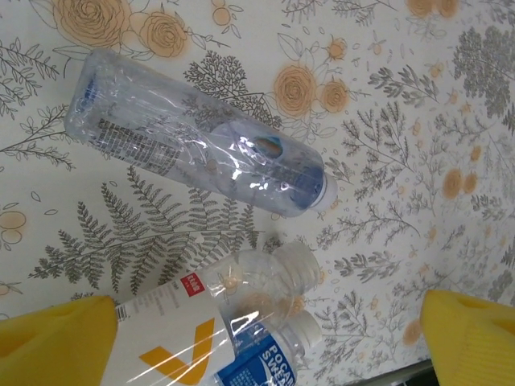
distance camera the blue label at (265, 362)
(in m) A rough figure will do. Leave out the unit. 0.22
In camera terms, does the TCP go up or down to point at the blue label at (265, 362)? down
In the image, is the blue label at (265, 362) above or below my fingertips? below
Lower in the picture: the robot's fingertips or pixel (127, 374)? pixel (127, 374)
